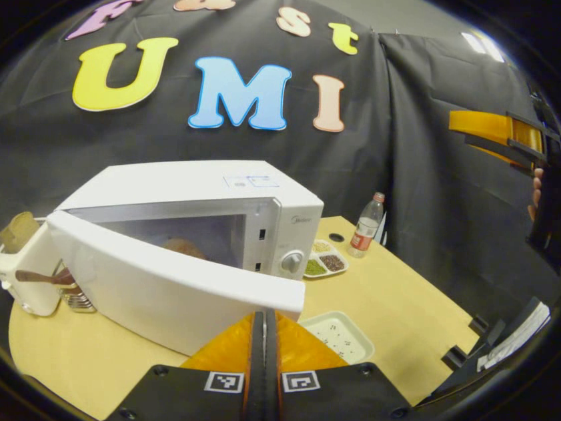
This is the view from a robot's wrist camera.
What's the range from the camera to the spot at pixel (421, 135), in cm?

79.4 centimeters

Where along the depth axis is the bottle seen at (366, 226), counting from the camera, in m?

0.594 meters

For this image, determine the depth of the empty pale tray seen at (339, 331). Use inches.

14.5 inches

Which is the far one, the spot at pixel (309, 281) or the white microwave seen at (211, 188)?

the spot at pixel (309, 281)

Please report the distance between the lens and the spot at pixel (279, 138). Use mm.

766 millimeters

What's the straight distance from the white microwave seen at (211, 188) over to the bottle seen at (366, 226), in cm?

46.3 centimeters

